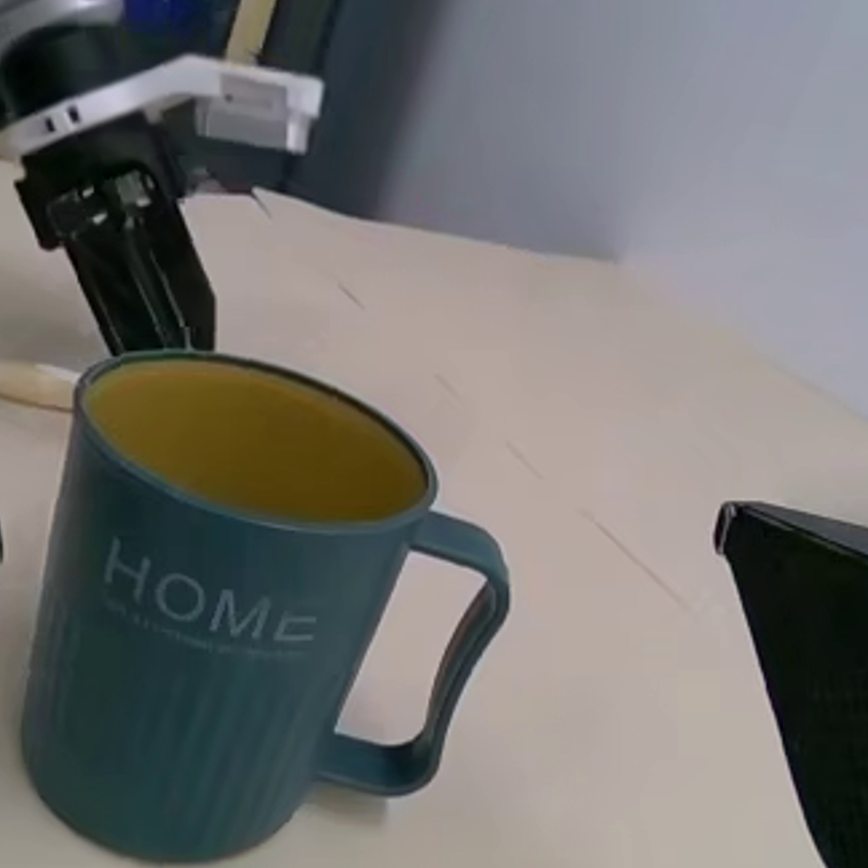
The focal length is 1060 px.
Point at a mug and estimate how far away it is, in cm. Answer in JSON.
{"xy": [202, 676], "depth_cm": 20.1}
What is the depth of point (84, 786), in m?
0.219
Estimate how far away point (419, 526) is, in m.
0.210
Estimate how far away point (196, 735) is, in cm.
20.7
